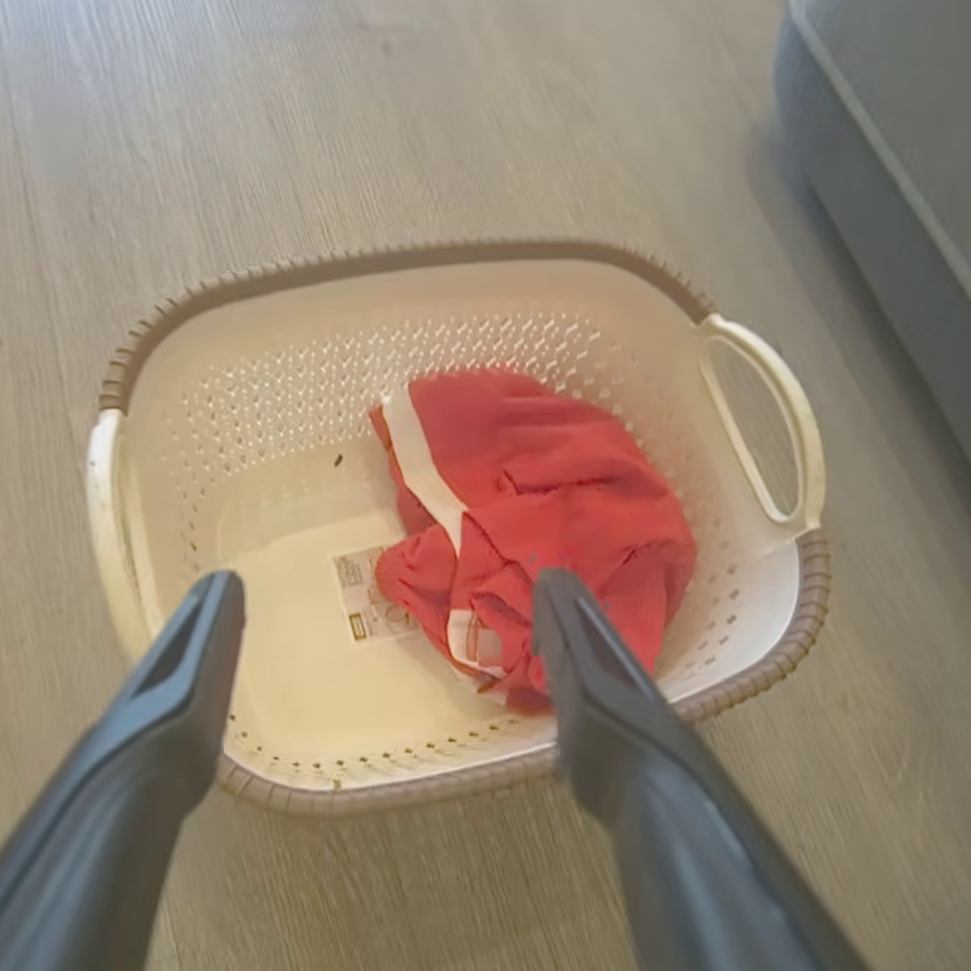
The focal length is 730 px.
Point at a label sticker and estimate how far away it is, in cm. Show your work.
Pixel: (378, 619)
Opposite edges: (364, 551), (386, 639)
Size in the image = sqrt((386 - 364)^2 + (639 - 551)^2) = 91 px
True size ≈ 5.4 cm
Distance from the camera = focal length * true size / size in the image = 730 * 5.4 / 91 = 43.3 cm
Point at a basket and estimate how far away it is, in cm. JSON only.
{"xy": [239, 460], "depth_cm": 42.9}
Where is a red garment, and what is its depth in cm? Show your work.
Pixel: (530, 489)
Opposite edges: (422, 628), (622, 428)
Size in the image = sqrt((622 - 422)^2 + (628 - 428)^2) = 283 px
True size ≈ 16.0 cm
Distance from the camera = focal length * true size / size in the image = 730 * 16.0 / 283 = 41.3 cm
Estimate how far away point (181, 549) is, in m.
0.375
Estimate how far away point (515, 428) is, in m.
0.431
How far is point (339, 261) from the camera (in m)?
0.329
